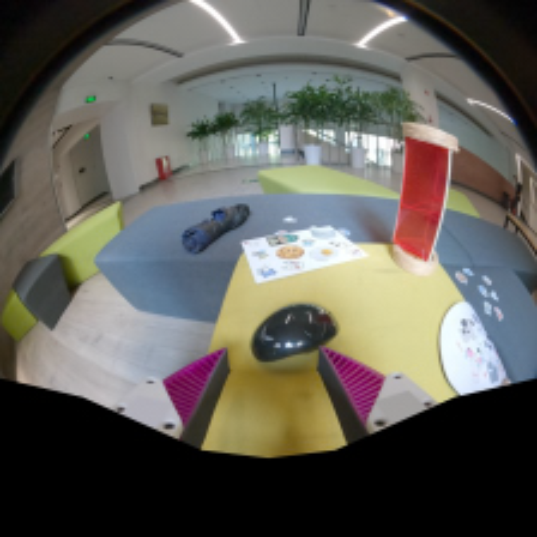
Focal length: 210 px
How much does the small dark mouse at [296, 329] measure along its longest side (inches)?
Measured end to end, the small dark mouse at [296, 329] is approximately 4 inches.
